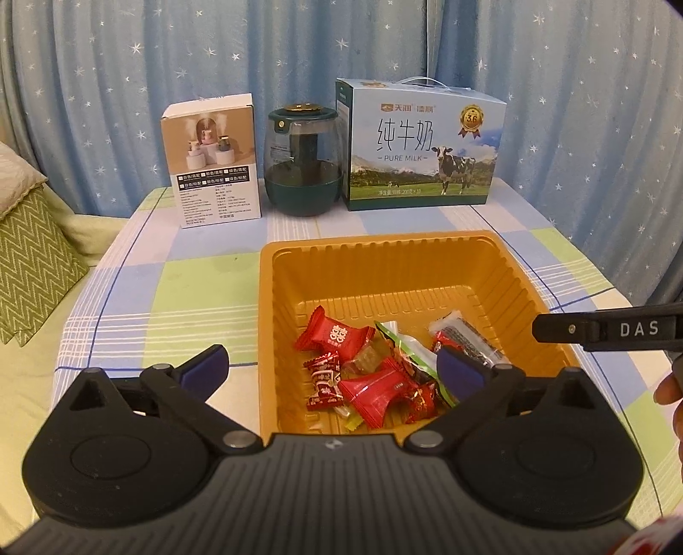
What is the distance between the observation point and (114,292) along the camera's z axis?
0.358 m

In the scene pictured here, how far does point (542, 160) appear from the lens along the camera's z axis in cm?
66.0

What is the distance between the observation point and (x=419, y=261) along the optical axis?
35.3 cm

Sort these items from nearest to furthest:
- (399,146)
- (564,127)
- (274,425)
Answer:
(274,425), (399,146), (564,127)

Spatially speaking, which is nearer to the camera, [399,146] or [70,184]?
[399,146]

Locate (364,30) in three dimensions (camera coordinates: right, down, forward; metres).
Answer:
(0.070, -0.540, 0.566)

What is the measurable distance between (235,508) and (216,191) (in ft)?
1.550

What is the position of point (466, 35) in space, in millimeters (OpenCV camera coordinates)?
(298, -525, 521)

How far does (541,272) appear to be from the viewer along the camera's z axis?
0.411 m

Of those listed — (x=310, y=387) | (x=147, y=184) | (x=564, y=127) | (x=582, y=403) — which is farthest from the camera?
(x=147, y=184)

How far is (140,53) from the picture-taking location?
1.920 ft

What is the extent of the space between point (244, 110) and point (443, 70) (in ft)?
1.677

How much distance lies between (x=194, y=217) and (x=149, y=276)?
0.429 ft

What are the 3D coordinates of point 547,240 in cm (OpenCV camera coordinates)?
(38.0, -5.2, 47.3)

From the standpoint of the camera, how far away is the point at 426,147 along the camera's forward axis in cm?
47.2

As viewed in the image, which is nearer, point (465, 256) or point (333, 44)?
point (465, 256)

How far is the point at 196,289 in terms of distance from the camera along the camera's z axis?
37.2 centimetres

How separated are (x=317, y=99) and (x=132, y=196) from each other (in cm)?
73.3

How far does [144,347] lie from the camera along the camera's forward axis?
30.1 cm

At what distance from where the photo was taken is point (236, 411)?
25.9 cm

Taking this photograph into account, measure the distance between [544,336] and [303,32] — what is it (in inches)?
29.00

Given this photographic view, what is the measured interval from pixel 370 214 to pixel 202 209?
10.71 inches
